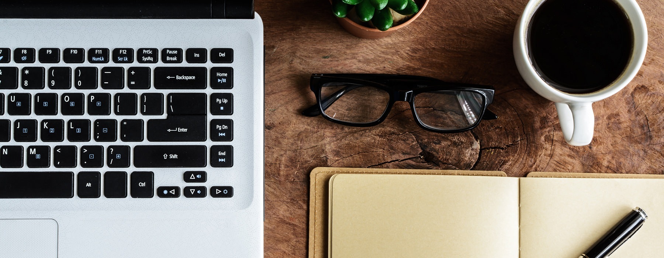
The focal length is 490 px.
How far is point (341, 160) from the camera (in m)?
0.393
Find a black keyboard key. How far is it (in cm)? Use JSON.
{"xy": [169, 156], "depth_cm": 32.5}
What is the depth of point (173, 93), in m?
0.326
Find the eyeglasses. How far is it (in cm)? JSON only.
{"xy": [394, 88], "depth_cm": 38.1}
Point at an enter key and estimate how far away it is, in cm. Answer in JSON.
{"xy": [177, 129], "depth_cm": 32.5}
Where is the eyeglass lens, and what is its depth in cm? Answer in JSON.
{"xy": [449, 109], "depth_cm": 39.4}
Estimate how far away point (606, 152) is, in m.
0.400
